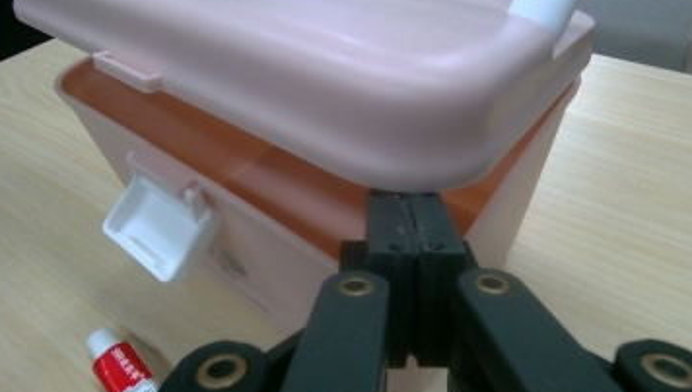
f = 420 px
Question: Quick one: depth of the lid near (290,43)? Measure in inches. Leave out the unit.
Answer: 3.4

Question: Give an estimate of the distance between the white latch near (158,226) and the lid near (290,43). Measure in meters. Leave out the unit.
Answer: 0.118

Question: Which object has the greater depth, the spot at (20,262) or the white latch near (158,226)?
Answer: spot at (20,262)

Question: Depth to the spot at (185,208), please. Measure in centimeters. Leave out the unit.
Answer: 16.8

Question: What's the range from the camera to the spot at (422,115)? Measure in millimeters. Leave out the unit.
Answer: 76

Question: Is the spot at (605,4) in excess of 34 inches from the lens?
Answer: Yep

